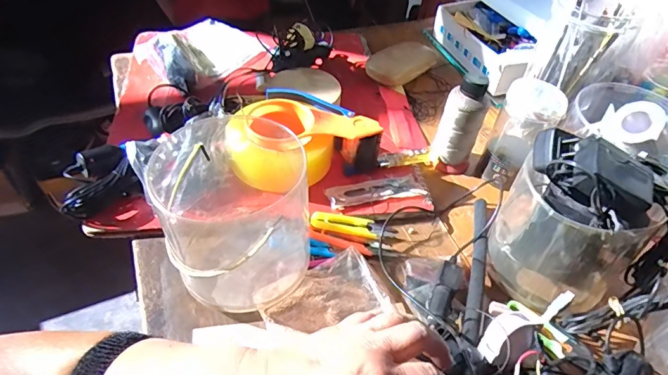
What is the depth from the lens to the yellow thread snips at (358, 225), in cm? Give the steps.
Edges: (309, 218), (396, 234)
Physical size parallel to the image plane ≈ 9.7 cm
Size in pixels = √((396 − 309)² + (234 − 218)²) = 88 px
Focal length ≈ 440 px
Depth = focal length × physical size / size in pixels = 440 × 9.7 / 88 = 48.5 cm
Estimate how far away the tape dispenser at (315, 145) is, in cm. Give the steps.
Edges: (235, 115), (378, 147)
Physical size parallel to the image plane ≈ 17.5 cm
Size in pixels = √((378 − 235)² + (147 − 115)²) = 147 px
Depth = focal length × physical size / size in pixels = 440 × 17.5 / 147 = 52.4 cm
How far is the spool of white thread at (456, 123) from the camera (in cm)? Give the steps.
Edges: (477, 74), (444, 173)
Physical size parallel to the image plane ≈ 12.7 cm
Size in pixels = √((477 − 444)² + (173 − 74)²) = 104 px
Depth = focal length × physical size / size in pixels = 440 × 12.7 / 104 = 53.7 cm
